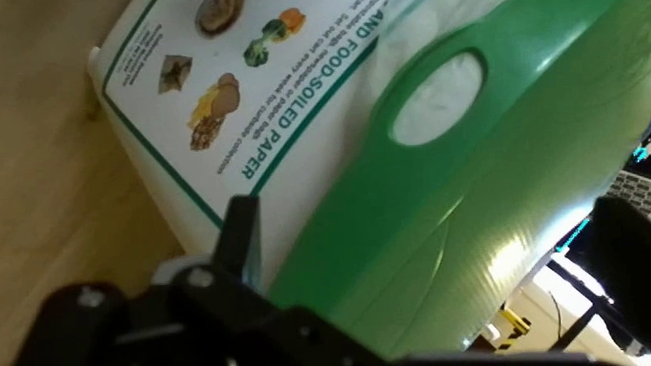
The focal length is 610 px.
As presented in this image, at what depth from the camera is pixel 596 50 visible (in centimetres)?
23.9

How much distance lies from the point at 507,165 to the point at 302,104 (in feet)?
0.29

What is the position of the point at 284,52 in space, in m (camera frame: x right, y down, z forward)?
(-0.019, -0.060, 0.274)

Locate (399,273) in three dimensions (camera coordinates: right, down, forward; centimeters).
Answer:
(2.8, 3.4, 23.4)

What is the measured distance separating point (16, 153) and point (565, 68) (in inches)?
11.57

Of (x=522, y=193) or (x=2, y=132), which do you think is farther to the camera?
(x=2, y=132)

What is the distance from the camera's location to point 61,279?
45.8 centimetres

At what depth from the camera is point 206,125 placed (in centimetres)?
28.3

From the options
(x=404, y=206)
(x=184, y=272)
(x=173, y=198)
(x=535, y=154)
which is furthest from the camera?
(x=173, y=198)

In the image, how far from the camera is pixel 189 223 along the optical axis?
0.29 metres

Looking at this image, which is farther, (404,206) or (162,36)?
(162,36)

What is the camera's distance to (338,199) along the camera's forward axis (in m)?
0.23

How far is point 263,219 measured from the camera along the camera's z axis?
261 mm

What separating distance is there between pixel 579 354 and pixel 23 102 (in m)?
0.31

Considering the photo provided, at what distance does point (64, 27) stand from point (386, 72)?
0.18 m

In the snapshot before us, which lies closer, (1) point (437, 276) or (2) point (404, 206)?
(2) point (404, 206)

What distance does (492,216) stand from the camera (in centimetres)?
25.6

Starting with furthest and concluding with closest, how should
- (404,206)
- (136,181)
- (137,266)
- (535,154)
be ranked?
(137,266)
(136,181)
(535,154)
(404,206)

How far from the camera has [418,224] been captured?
0.725ft

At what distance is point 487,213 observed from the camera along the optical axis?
251 mm

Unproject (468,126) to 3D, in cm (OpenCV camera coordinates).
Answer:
(5.1, -2.0, 21.8)

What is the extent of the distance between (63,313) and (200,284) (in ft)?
0.08
